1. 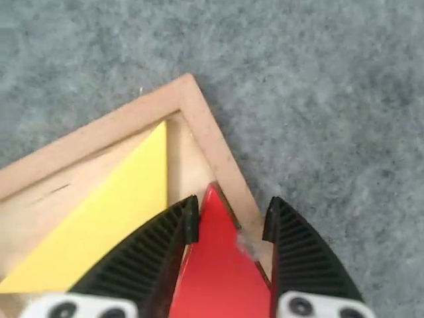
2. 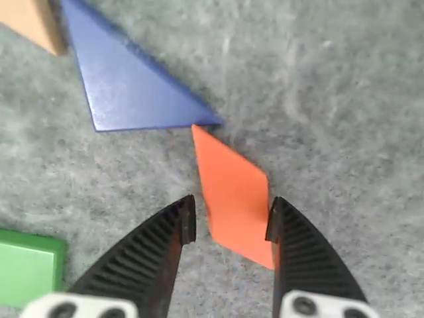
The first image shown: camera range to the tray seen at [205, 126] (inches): 5
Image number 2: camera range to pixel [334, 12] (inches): 4
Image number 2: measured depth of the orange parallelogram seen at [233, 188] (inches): 5
